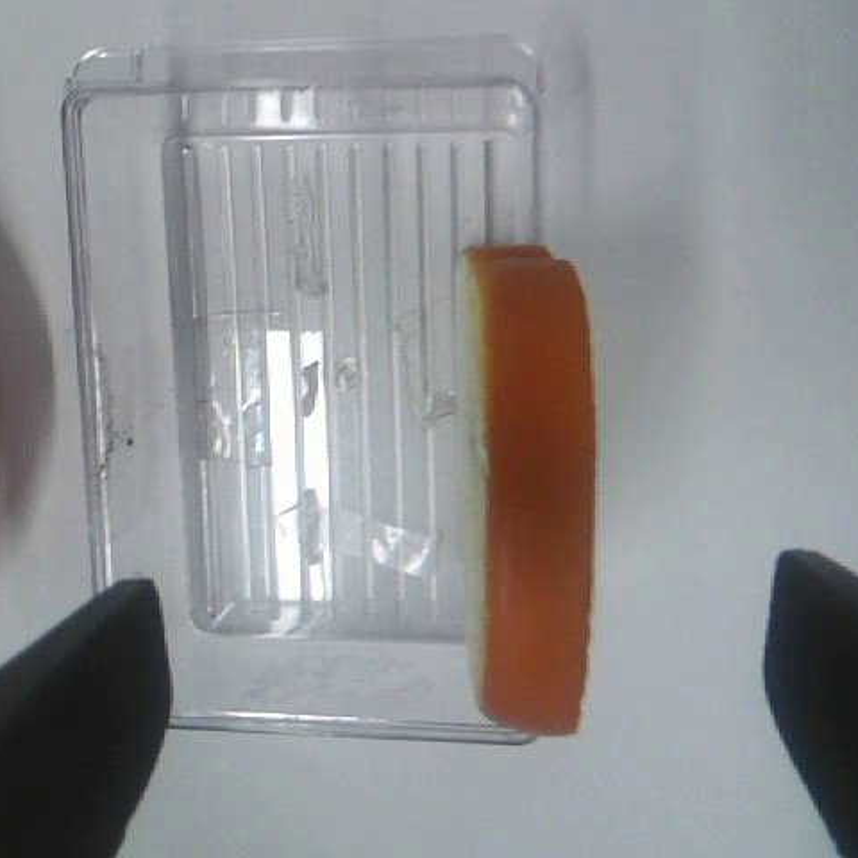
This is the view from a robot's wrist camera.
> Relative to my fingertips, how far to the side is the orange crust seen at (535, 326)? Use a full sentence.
The side-to-side move that centers the gripper on the orange crust seen at (535, 326) is 1.6 centimeters to the right.
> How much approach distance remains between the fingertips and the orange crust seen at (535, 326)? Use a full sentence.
The approach-axis offset between the TCP and the orange crust seen at (535, 326) is 5.3 centimeters.
